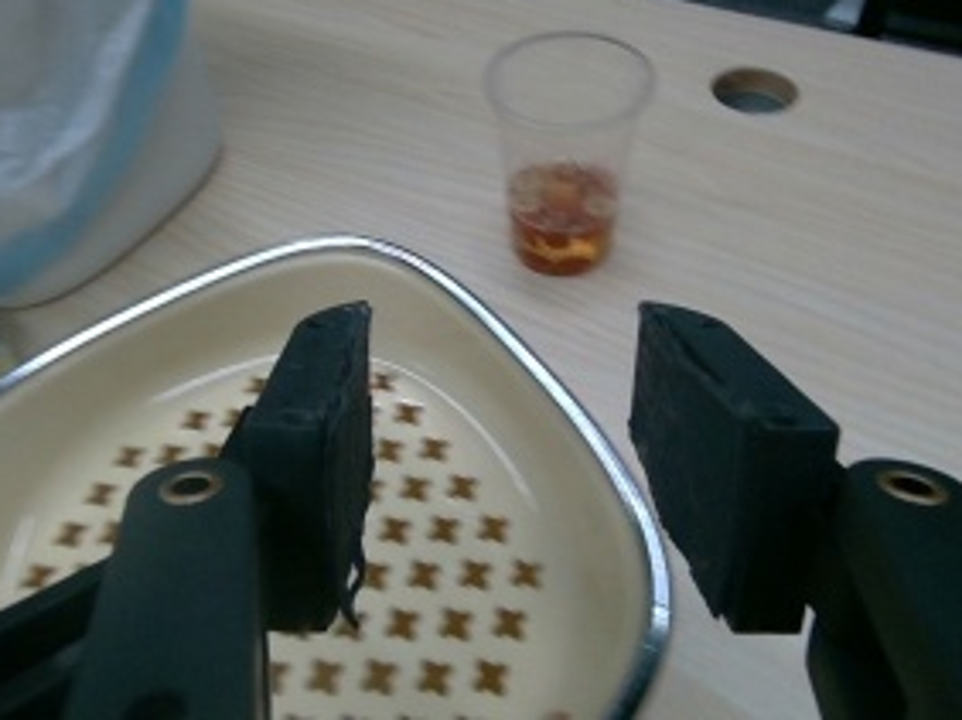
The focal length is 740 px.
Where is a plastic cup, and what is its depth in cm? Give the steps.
Pixel: (567, 80)
Edge pixels: (569, 32), (569, 274)
Apparent span = 274 - 32 = 242 px
True span ~ 10.7 cm
Depth = focal length * true span / apparent span = 740 * 10.7 / 242 = 32.7 cm
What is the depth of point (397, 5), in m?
0.544
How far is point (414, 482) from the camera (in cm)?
27.9
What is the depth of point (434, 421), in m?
0.294
